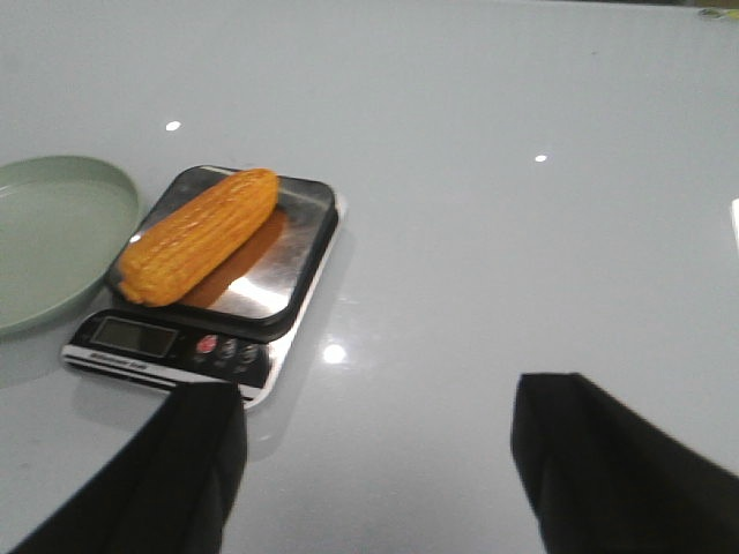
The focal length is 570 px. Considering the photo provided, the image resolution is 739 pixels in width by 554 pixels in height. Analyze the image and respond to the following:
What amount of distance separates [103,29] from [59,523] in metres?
0.813

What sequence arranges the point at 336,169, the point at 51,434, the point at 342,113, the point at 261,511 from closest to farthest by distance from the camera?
the point at 261,511, the point at 51,434, the point at 336,169, the point at 342,113

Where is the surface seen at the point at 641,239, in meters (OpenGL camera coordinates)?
(0.214, 0.019, -0.446)

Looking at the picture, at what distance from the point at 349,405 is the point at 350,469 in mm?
41

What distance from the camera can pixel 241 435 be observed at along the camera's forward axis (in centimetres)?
10.9

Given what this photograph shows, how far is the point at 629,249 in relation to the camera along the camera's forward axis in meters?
0.439

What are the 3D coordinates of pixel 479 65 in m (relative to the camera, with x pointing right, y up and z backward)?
(0.126, 0.220, -0.634)

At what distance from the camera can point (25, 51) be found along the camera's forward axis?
72.0 centimetres

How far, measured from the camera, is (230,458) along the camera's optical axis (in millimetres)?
100

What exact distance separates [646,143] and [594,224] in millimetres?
126

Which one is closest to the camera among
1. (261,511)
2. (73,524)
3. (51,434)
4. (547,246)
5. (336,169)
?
(73,524)

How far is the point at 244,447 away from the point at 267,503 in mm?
238

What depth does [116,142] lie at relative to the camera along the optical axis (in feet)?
1.877

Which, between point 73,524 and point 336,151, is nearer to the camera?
point 73,524

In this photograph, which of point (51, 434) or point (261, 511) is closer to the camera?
point (261, 511)

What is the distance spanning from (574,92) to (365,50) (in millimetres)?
244

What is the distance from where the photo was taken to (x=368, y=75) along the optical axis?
63.4 cm

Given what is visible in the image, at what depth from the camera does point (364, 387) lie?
0.371m

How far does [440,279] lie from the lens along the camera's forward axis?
428 millimetres

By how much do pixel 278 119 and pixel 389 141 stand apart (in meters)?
0.122

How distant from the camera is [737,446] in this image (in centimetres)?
33.3

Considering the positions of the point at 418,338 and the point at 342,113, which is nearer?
the point at 418,338

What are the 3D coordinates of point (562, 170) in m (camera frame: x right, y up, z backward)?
(0.174, 0.083, -0.506)
